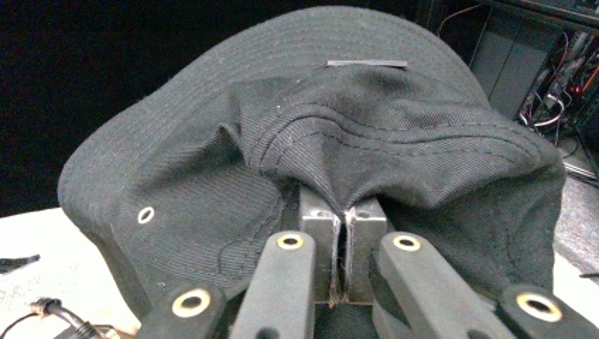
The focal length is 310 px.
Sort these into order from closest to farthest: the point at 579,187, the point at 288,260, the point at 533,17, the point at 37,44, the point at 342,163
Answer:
the point at 288,260, the point at 342,163, the point at 37,44, the point at 533,17, the point at 579,187

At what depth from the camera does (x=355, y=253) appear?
0.080 metres

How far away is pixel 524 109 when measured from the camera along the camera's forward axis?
1280 millimetres

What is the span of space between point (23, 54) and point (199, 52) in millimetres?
459

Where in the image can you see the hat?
(353, 140)

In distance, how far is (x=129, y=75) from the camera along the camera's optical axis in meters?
0.956

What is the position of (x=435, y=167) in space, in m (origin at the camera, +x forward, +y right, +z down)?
(0.085, 0.038, -0.001)

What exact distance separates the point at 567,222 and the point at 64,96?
1852 millimetres

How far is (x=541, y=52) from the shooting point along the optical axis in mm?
1039

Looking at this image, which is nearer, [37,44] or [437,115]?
[437,115]

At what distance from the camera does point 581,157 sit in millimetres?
1474

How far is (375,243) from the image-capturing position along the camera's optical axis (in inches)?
3.12

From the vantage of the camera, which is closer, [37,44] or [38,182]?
[37,44]

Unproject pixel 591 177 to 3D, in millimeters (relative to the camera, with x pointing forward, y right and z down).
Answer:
(1370, 1312, 36)

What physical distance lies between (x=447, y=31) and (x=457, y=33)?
0.148 feet

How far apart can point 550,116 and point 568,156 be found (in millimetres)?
282

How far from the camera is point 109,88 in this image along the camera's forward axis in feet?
3.126

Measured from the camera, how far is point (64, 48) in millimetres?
844

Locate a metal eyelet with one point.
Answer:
(147, 213)
